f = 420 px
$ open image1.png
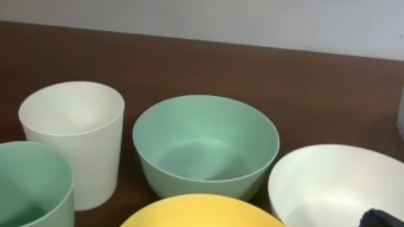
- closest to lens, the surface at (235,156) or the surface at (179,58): The surface at (235,156)
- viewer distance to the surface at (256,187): 33.2 cm
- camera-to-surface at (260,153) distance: 37.1 cm
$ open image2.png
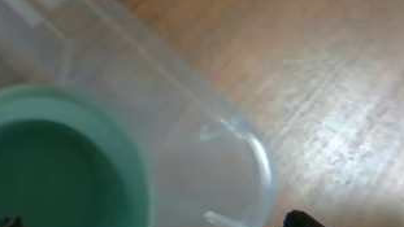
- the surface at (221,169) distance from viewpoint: 29.9 cm
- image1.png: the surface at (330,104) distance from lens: 49.4 cm
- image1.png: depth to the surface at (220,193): 30.7 cm
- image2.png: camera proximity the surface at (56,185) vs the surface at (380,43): The surface at (56,185)
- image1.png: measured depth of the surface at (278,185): 33.4 cm
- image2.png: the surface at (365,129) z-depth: 34.7 cm
